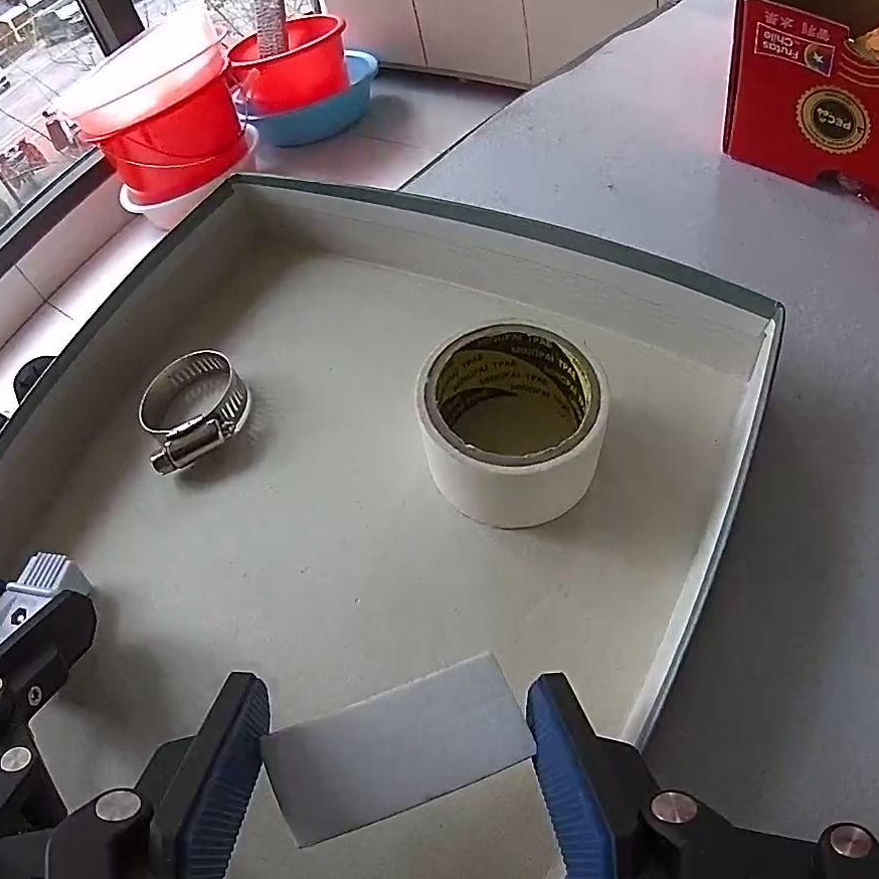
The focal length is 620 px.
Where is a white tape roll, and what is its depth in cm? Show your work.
Pixel: (511, 400)
Edges: (512, 323), (512, 527)
Span in pixels = 527 − 323 = 204 px
True span ≈ 5.2 cm
Distance = focal length × true span / span in pixels = 620 × 5.2 / 204 = 15.8 cm
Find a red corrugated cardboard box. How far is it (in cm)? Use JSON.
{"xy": [790, 115], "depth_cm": 18.1}
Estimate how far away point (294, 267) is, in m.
0.22
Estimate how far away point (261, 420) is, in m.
0.19
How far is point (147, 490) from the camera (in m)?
0.19
